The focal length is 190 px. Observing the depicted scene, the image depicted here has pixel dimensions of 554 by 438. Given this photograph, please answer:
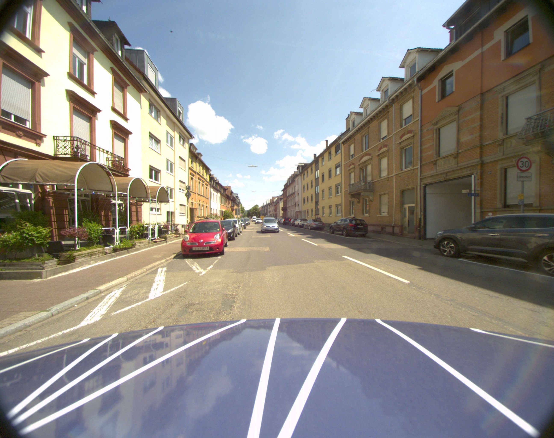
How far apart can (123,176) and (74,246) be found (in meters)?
6.28

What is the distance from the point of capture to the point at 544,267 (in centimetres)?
504

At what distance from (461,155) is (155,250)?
55.7ft

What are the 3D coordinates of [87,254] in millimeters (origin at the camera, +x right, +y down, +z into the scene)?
(-6311, 1110, 6458)

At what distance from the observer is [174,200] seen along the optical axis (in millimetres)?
20800

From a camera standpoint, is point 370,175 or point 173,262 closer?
point 173,262

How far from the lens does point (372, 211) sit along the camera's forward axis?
1874cm

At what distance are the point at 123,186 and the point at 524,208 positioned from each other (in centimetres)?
1798

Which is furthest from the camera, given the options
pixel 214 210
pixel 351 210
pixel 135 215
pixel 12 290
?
pixel 214 210

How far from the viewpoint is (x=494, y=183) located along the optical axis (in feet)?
30.4

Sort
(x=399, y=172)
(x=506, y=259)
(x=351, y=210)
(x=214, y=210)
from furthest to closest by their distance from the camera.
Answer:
(x=214, y=210), (x=351, y=210), (x=399, y=172), (x=506, y=259)

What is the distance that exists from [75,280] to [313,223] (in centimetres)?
2196

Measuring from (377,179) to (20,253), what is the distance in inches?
824

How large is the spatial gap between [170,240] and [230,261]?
23.2 ft

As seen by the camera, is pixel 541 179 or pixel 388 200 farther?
pixel 388 200

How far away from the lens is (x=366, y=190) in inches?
717

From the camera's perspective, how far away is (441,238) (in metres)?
7.74

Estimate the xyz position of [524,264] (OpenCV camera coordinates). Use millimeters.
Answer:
(6872, 1214, 5425)

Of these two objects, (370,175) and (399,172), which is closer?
(399,172)

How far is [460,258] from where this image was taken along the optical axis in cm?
778

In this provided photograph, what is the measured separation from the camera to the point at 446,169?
37.4ft

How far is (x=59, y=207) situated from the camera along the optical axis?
334 inches

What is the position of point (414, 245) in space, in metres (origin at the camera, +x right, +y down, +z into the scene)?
(8.30, 1.47, 11.84)
